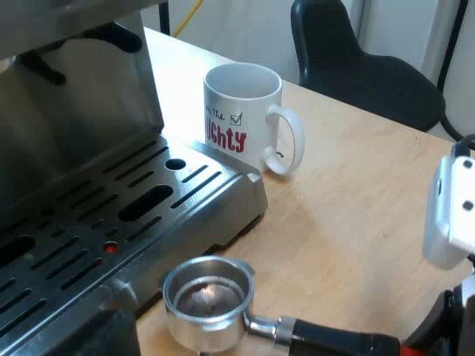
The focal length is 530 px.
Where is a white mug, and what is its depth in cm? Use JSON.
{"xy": [245, 116], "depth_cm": 52.5}
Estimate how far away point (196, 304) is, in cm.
37.0
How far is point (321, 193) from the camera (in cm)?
56.8
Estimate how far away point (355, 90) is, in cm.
113.4
